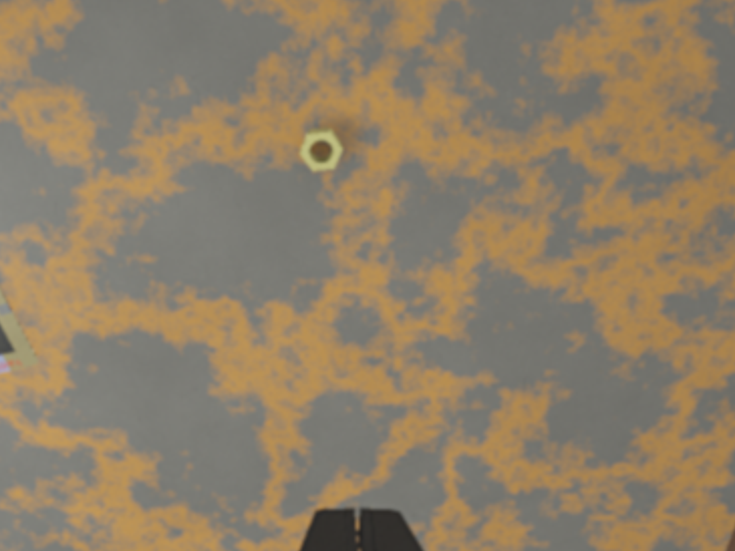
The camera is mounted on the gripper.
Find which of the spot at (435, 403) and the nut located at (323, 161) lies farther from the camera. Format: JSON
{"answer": "spot at (435, 403)"}

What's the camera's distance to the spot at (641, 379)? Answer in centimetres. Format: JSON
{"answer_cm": 35.9}

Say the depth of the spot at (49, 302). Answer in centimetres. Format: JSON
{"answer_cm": 32.0}

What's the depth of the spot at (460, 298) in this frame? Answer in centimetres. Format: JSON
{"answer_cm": 33.2}

